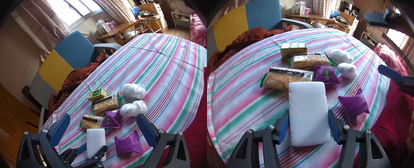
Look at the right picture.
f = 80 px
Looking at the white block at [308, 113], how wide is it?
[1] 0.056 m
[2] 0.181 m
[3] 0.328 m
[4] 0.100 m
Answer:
1
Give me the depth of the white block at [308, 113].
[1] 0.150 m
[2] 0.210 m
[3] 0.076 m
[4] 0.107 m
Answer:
4
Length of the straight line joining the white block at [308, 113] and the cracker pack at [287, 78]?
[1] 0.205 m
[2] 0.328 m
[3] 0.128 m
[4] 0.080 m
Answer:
4
